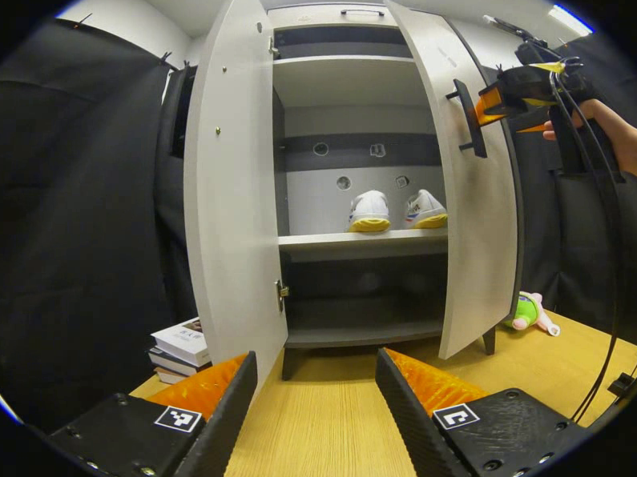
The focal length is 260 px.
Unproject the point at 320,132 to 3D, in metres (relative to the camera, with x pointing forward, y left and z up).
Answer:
(0.655, -0.004, 0.335)

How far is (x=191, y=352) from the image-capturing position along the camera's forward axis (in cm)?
37.1

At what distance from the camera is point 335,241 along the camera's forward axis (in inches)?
16.24

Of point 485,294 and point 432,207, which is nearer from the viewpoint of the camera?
point 485,294

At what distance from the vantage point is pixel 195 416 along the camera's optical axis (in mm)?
62

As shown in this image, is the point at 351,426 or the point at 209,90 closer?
the point at 209,90

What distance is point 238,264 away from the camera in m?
0.260

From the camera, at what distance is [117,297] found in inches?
23.43

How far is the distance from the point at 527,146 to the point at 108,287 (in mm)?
1381

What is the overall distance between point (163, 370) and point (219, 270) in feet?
1.301

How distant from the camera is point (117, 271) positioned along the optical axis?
607mm

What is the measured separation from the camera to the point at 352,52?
0.518m

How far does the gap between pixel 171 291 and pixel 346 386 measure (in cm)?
73.9

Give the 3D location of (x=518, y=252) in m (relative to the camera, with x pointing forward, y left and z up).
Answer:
(0.372, -0.375, -0.027)

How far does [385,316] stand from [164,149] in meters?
0.967

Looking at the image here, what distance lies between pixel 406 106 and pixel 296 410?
88.0cm

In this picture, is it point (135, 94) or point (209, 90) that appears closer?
point (209, 90)

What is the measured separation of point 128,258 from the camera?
65.5 centimetres

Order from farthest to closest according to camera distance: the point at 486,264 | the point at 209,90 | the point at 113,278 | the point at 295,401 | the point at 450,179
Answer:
1. the point at 113,278
2. the point at 295,401
3. the point at 486,264
4. the point at 450,179
5. the point at 209,90

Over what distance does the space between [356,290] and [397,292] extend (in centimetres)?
10.9

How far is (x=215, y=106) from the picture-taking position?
0.664 feet

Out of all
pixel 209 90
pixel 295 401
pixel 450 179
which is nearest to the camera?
pixel 209 90

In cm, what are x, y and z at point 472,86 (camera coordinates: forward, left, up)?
(31.1, -26.7, 30.5)
